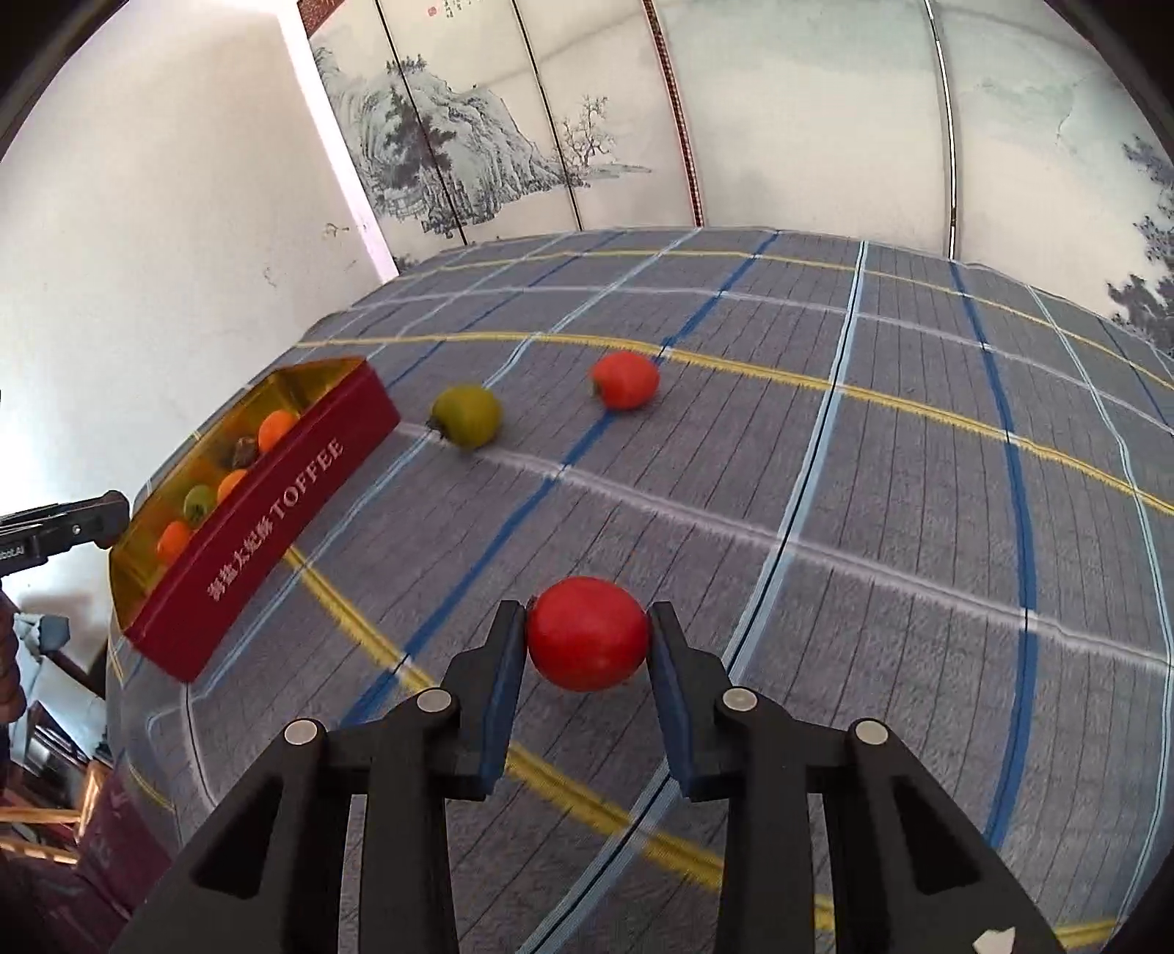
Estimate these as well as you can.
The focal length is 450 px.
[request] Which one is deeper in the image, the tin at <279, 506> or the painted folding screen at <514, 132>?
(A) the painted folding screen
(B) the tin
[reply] A
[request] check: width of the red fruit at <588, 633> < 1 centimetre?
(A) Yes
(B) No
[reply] B
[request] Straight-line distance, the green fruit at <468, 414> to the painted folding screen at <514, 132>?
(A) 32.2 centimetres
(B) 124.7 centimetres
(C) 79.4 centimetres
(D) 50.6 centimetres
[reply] B
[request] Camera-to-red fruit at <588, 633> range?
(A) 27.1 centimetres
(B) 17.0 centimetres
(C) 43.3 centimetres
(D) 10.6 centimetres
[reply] D
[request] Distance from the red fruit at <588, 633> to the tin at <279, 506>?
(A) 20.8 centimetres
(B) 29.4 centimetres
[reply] A
